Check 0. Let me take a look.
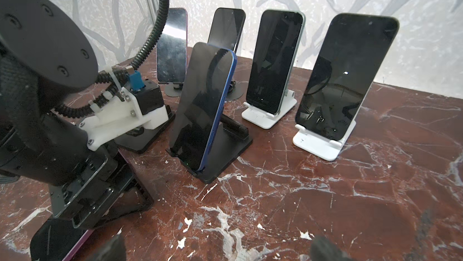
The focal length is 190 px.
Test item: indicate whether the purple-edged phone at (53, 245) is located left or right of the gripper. Left.
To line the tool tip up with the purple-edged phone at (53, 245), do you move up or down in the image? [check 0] Down.
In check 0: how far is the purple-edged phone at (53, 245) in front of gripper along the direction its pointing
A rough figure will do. 8 cm.
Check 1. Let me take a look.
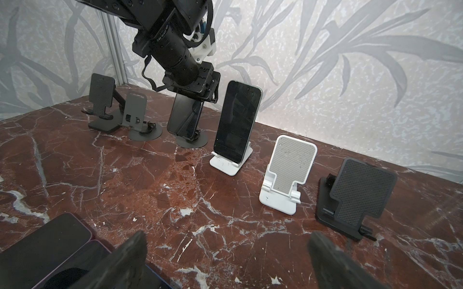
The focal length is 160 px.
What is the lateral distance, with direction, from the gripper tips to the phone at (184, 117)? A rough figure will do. 10 cm left.
